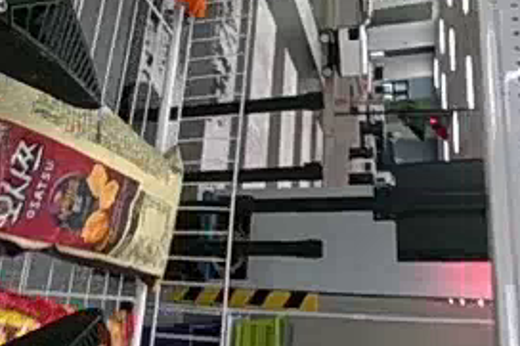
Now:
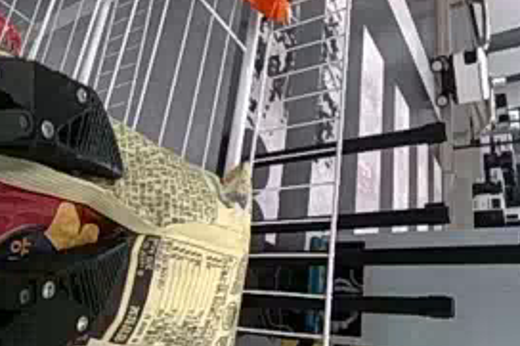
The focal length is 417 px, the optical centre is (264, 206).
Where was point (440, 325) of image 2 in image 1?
[311, 264]
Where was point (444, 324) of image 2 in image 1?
[315, 263]
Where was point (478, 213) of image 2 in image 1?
[353, 174]
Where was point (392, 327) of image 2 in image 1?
[273, 267]
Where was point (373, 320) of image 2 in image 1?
[258, 262]
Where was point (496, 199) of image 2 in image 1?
[368, 163]
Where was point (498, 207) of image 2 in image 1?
[369, 170]
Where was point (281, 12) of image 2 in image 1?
[202, 8]
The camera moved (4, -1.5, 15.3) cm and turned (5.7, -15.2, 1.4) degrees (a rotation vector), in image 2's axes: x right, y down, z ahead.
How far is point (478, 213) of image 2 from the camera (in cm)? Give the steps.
Match in image 1: (353, 174)
Lens distortion: small
With the camera's turn undone = (353, 174) rotated by (-5.7, 15.2, -1.4) degrees = (478, 211)
Disparity in y = 211 − 213 = -2 px, too small to triangulate
Depth by eye ≈ 838.5 cm
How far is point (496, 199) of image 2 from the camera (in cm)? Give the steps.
Match in image 1: (368, 163)
Lens distortion: small
With the camera's turn undone = (368, 163) rotated by (-5.7, 15.2, -1.4) degrees = (495, 198)
Disparity in x = 495 − 496 = -1 px, too small to triangulate
Depth by eye ≈ 833.1 cm
